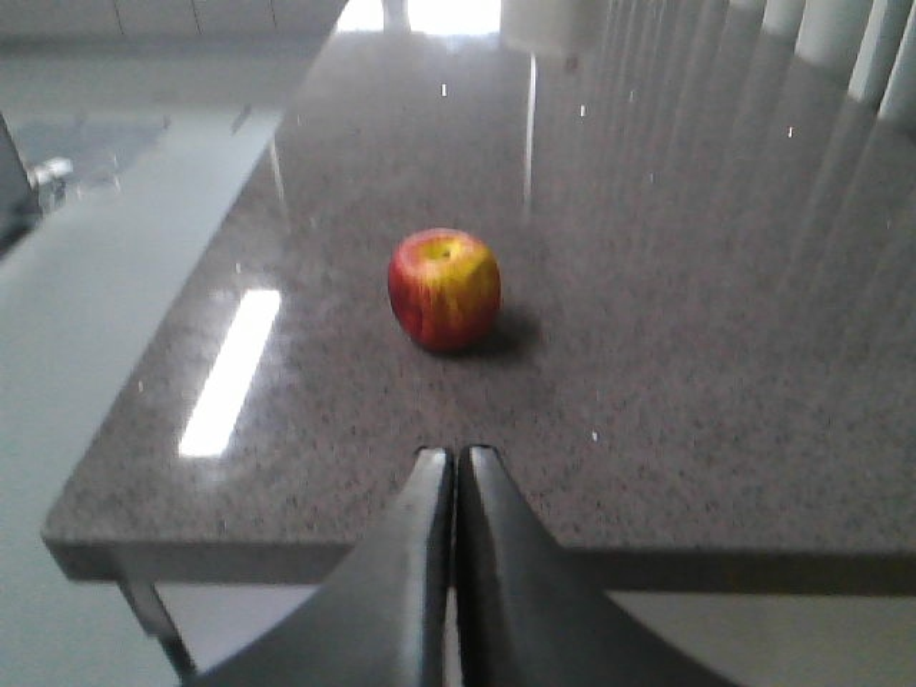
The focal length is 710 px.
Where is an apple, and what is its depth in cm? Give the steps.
Pixel: (444, 271)
Edges: (444, 229), (444, 351)
Apparent span = 351 - 229 = 122 px
Actual span ~ 7.9 cm
Depth = focal length * actual span / apparent span = 710 * 7.9 / 122 = 46.0 cm
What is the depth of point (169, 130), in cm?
305.7
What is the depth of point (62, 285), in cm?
208.4
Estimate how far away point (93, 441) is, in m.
0.40
